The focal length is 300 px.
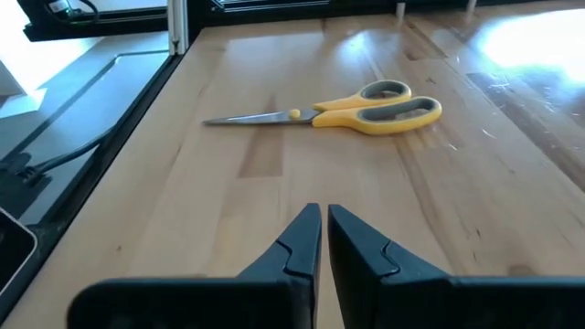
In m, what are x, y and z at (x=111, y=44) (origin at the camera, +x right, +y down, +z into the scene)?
(-0.293, -0.189, 0.459)

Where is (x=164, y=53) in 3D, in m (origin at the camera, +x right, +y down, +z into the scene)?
(-0.180, -0.149, 0.395)

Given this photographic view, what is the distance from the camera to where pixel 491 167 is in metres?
0.195

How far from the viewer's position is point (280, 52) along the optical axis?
36.8cm

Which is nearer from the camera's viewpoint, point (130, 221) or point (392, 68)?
point (130, 221)

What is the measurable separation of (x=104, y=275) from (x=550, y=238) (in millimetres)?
234

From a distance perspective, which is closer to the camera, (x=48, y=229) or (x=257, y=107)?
(x=48, y=229)

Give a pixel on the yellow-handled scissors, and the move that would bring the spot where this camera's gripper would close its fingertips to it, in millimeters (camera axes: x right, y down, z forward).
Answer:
(347, 110), offset (29, -62, 129)

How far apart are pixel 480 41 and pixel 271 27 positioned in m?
0.280

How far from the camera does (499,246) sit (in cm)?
15.2

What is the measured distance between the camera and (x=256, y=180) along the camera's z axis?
7.90 inches

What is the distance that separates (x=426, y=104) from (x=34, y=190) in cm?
27.8

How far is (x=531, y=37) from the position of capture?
0.351 metres

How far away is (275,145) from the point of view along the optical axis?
0.227m

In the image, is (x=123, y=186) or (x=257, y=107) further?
(x=257, y=107)

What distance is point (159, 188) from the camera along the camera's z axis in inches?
7.90

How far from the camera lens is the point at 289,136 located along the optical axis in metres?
0.235

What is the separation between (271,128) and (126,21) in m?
0.388
